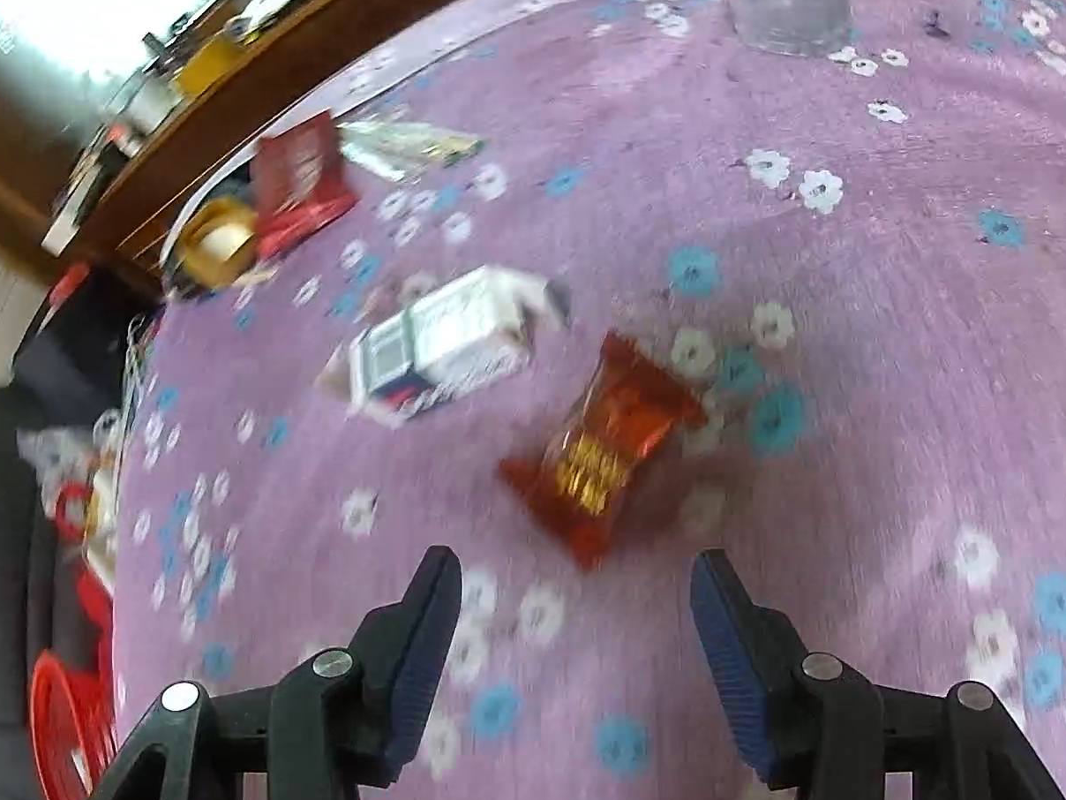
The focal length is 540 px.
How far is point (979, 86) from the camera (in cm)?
20.3
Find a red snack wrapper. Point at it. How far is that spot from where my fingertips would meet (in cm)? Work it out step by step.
Where the fingertips would meet: pixel (578, 567), depth ≈ 12.9 cm
Red snack wrapper: pixel (629, 408), depth ≈ 19.1 cm
Forward = object depth − fingertip depth = 19.1 − 12.9 = 6.2 cm
Right of the fingertips ≈ 1.9 cm
Down from the fingertips ≈ -4.0 cm
Distance = √(forward² + right² + down²) = √(6.2² + 1.9² + (-4.0)²) = 7.6 cm
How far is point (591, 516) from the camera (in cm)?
18.7
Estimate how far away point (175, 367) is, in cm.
37.5
